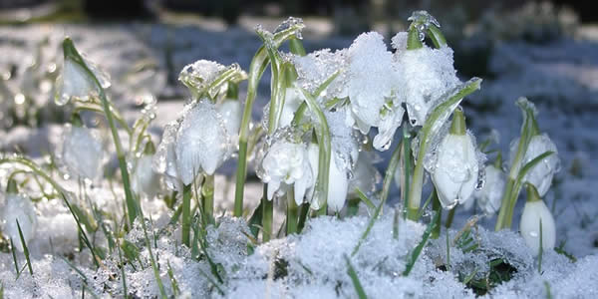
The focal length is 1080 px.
**In terms of depth, which comes first from the camera: the point at (x=365, y=172) or the white flower cluster at (x=380, y=82)?**
the white flower cluster at (x=380, y=82)

**What's the range from the camera to the flower bud at (x=455, y=164)?**
about 26.6cm

**Are the camera and the grass blade at (x=421, y=245) separated by more than 43cm? (Y/N)**
N

**depth of the curved flower stalk at (x=251, y=94)**
about 28.6cm

**What's the range from the camera to the point at (x=451, y=84)?**
about 27.2cm

